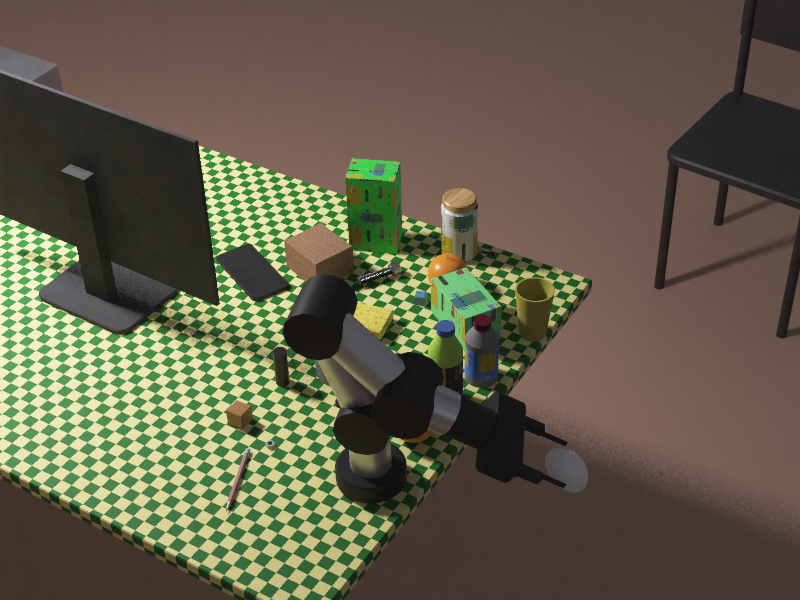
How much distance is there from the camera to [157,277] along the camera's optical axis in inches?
96.69

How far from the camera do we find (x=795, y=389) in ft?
12.05

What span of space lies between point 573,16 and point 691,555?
267.6cm

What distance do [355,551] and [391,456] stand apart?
0.18 metres

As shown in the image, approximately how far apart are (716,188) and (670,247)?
36.2 cm

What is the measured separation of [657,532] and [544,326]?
3.510 feet

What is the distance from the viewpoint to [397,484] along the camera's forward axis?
2150mm

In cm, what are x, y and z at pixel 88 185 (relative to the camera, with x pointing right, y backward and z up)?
(-53.7, -238.5, 19.7)

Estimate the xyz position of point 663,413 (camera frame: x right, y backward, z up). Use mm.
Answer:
(688, -3612, -296)

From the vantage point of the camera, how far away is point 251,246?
266.7 cm

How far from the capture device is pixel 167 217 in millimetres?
2341

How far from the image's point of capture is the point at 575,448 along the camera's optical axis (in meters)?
3.52

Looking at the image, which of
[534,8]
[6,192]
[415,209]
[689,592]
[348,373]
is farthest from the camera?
[534,8]

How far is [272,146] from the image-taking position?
4.65 meters

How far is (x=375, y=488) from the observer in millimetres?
2134

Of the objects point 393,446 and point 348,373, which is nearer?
point 348,373

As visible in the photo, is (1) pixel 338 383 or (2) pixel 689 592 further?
(2) pixel 689 592
